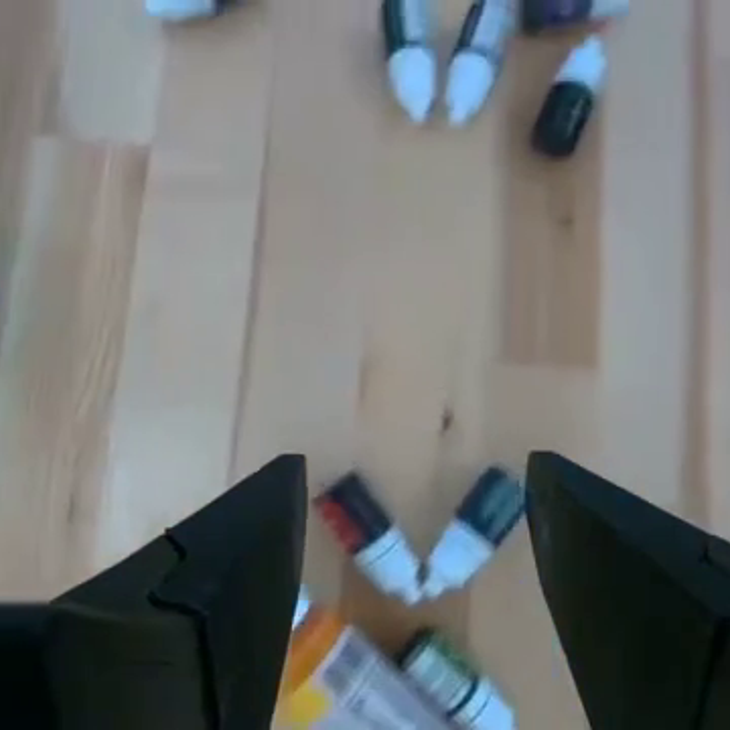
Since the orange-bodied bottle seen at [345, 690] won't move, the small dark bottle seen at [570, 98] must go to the left in the image to meet it.
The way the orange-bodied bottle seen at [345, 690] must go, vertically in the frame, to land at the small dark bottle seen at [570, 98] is up.
